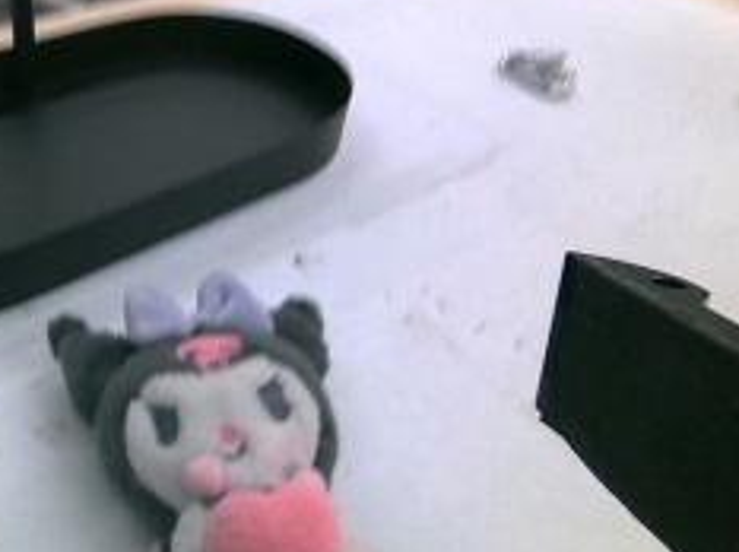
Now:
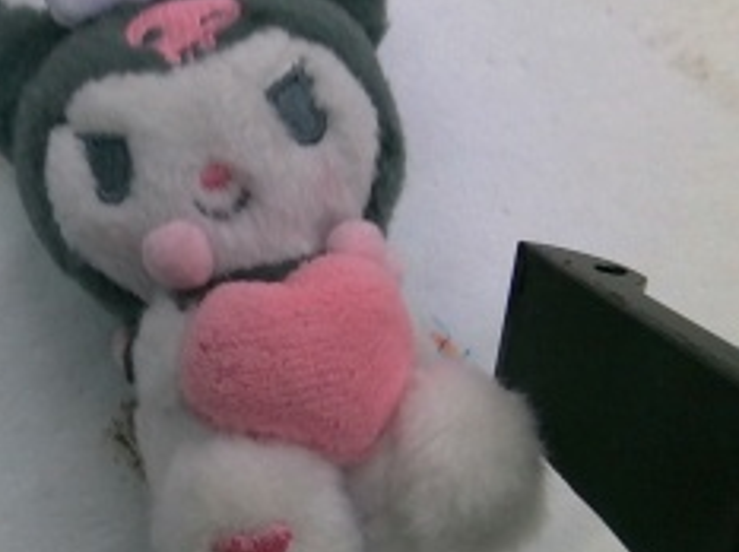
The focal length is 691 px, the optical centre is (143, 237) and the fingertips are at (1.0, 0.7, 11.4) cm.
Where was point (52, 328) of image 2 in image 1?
[102, 549]
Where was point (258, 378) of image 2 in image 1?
[251, 538]
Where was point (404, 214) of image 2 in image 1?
[340, 480]
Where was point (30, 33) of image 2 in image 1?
[111, 347]
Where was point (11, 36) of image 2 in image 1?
[99, 348]
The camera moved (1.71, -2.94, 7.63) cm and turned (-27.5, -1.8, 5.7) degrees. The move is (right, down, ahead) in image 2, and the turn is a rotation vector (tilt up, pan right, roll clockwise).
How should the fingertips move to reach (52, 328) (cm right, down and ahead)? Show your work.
In image 1: (102, 549)
Lens distortion: small
With the camera's turn undone = (102, 549) rotated by (27.5, 1.8, -5.7) degrees = (139, 200)
Parallax in y = 200 - 328 = -128 px
Pixels from centre = 200 - 237 = -37 px
Depth = (focal length × move down - pixels from centre × move ahead) / parallax = (691 × (-2.94) - (-37) × 7.63) / (-128) = (-2031.54 - (-282.31)) / (-128) = -1749.23 / (-128) = 13.7 cm
Right of the camera = (x - centre x) × depth / focal length = (52 - 143) × 13.7 / 691 = -1.8 cm
Down from the camera = (y - centre y) × depth / focal length = (328 - 237) × 13.7 / 691 = 1.8 cm
Offset = (right, down, depth) - fingertips = (-1.8, 1.8, 13.7) - (1.0, 0.7, 11.4) = (-2.8, 1.1, 2.3) cm
Is that point where the fingertips would close? no
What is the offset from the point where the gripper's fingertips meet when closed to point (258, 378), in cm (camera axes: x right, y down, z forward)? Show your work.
In image 1: (251, 538)
Lens distortion: small
With the camera's turn undone = (251, 538) rotated by (27.5, 1.8, -5.7) degrees = (276, 178)
Parallax in y = 178 - 378 = -200 px
Pixels from centre = 178 - 237 = -59 px
Depth = (focal length × move down - pixels from centre × move ahead) / parallax = (691 × (-2.94) - (-59) × 7.63) / (-200) = (-2031.54 - (-450.17)) / (-200) = -1581.37 / (-200) = 7.9 cm
Right of the camera = (x - centre x) × depth / focal length = (258 - 143) × 7.9 / 691 = 1.3 cm
Down from the camera = (y - centre y) × depth / focal length = (378 - 237) × 7.9 / 691 = 1.6 cm
Offset = (right, down, depth) - fingertips = (1.3, 1.6, 7.9) - (1.0, 0.7, 11.4) = (0.3, 0.9, -3.5) cm
Is that point where the fingertips would close? maybe
